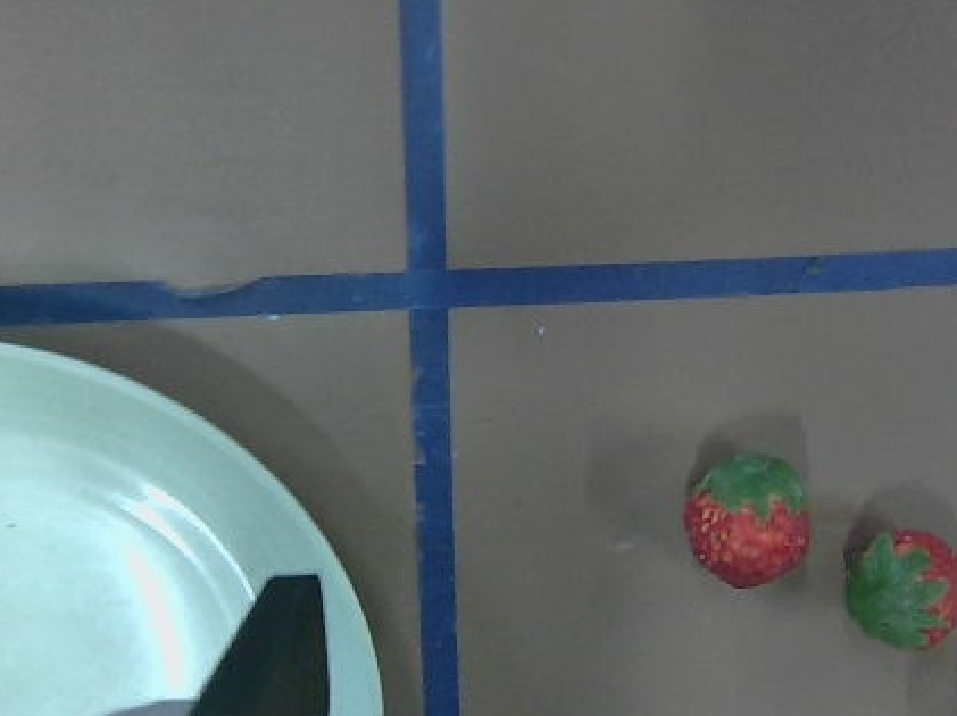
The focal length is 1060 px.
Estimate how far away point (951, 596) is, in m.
0.274
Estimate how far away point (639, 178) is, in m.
0.268
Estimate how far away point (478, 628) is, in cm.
29.1
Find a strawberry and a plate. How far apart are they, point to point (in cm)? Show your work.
Strawberry: pixel (746, 519), depth ~ 26.3 cm
Plate: pixel (51, 546), depth ~ 26.4 cm
Difference in the image plane ~ 17.3 cm
Depth difference = 26.4 - 26.3 = 0.1 cm
Distance = sqrt(difference in the image plane**2 + depth difference**2) = sqrt(17.3**2 + 0.1**2) = 17.3 cm
